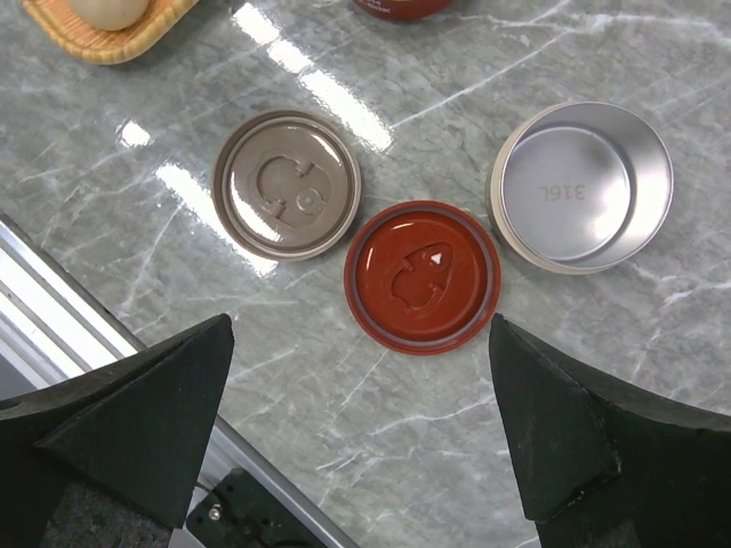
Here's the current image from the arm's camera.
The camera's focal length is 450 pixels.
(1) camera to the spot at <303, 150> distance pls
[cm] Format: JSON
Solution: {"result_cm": 34.9}
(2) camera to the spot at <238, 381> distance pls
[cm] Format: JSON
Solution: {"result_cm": 37.5}
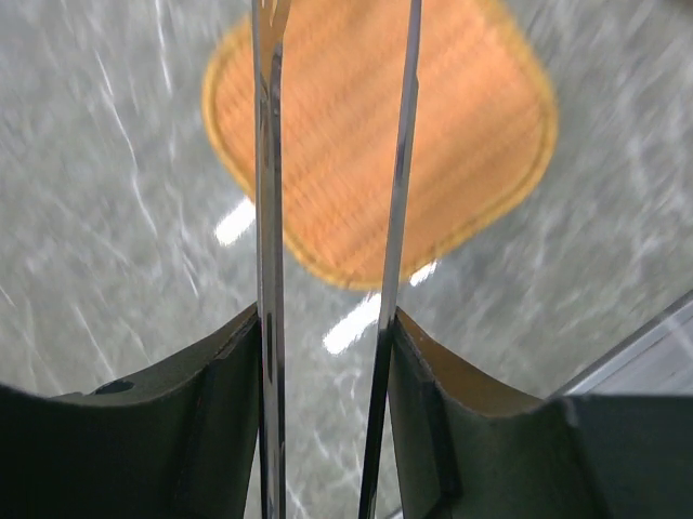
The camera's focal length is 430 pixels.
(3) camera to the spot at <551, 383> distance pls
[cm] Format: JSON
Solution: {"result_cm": 33.3}
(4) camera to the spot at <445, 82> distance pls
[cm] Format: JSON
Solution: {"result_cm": 27.8}
